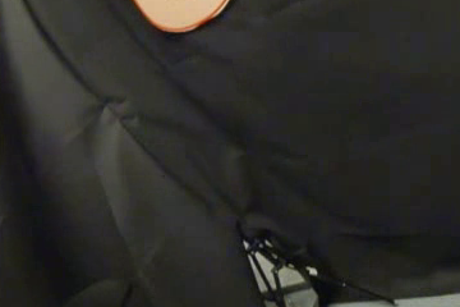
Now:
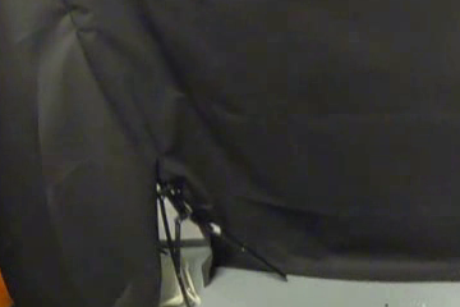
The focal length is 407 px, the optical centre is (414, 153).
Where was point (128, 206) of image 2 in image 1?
[219, 268]
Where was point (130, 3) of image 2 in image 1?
[155, 78]
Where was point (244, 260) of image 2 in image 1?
[349, 294]
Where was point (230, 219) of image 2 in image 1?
[326, 258]
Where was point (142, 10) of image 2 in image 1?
[168, 82]
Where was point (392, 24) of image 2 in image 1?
[412, 28]
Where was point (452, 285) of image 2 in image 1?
out of view
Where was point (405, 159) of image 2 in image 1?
out of view
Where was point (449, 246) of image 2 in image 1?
out of view
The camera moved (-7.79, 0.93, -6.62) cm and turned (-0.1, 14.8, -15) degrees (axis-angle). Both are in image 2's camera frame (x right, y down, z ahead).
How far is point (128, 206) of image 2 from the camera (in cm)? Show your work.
Match in image 1: (219, 268)
Lens distortion: too large to triangulate
Depth ≈ 91.1 cm
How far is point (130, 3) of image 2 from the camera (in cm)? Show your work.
Match in image 1: (155, 78)
Lens distortion: too large to triangulate
Depth ≈ 69.0 cm
